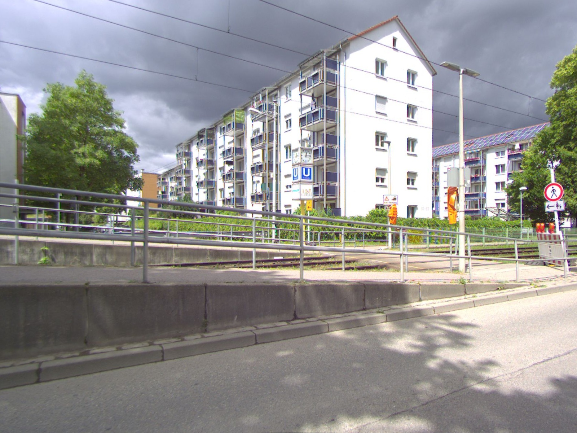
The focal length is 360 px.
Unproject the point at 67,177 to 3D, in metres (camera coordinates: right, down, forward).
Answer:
(-17.61, -3.00, 28.97)

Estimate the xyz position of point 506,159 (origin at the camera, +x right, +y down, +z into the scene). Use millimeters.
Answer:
(35666, -8916, 57013)

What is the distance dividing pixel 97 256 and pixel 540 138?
1593 inches

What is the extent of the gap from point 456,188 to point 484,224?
18230 millimetres

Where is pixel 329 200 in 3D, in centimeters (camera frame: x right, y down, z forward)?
(331, -126, 2836)

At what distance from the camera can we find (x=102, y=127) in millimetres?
29414

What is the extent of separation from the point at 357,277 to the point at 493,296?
107 inches

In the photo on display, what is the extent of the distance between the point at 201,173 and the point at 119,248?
44.2 m

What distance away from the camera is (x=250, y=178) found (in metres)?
36.6

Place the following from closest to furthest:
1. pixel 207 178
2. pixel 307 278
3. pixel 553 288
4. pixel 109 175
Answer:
pixel 307 278, pixel 553 288, pixel 109 175, pixel 207 178

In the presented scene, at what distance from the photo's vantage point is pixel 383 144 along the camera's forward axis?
28.4m

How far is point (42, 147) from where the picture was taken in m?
26.5

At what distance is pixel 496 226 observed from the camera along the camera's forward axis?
25.4 metres

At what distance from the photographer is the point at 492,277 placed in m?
7.31

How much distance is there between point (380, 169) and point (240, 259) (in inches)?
748

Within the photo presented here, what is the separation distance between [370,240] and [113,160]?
24035 millimetres

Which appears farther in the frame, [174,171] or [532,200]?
[174,171]

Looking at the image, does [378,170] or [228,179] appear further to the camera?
[228,179]

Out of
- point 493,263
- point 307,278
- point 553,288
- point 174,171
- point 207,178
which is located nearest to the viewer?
point 307,278

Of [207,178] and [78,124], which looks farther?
[207,178]

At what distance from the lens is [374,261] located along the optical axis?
11.9 m

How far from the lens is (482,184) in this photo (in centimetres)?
6064

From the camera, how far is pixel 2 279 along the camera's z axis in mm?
3618
